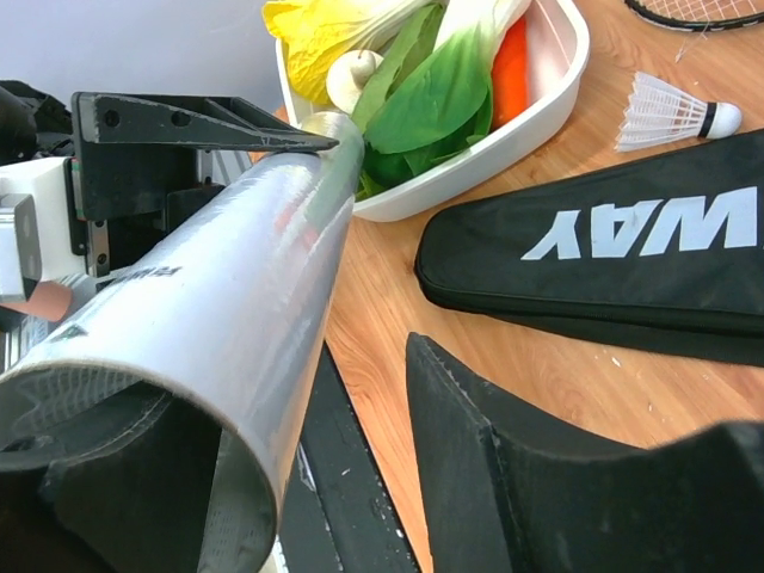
As seen in the picture, which way should the gripper move horizontally to make room between itself and the white shuttlecock at pixel column 670, row 116?
Left
fingertips to the left of the bag at pixel column 659, row 256? Answer yes or no.
Yes
In the image, to move the white shuttlecock at pixel column 670, row 116 to the bag at pixel column 659, row 256, is the direction down or up?
Down
